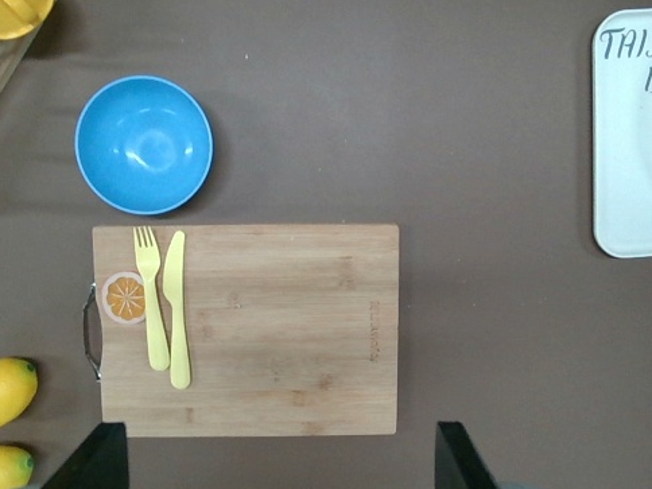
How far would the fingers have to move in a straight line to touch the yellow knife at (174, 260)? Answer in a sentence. The distance from the fingertips to the yellow knife at (174, 260) is 16 inches.
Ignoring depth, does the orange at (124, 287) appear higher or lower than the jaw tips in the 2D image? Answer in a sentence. In the 2D image, the orange at (124, 287) appears higher than the jaw tips.
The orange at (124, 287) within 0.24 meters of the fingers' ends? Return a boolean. False
